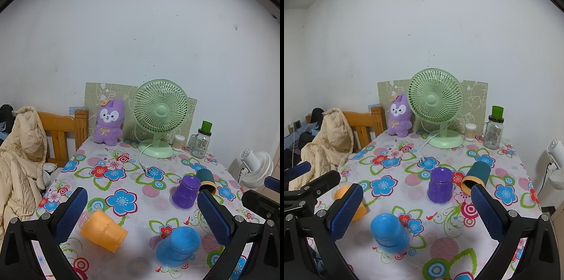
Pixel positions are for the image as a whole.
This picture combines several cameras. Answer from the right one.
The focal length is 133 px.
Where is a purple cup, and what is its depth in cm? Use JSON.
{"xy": [440, 185], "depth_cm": 28.9}
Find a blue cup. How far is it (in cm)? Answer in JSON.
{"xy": [390, 233], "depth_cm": 17.9}
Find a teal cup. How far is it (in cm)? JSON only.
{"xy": [476, 176], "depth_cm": 31.3}
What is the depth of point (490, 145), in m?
0.52
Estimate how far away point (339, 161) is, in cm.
67.4
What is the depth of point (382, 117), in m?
0.75
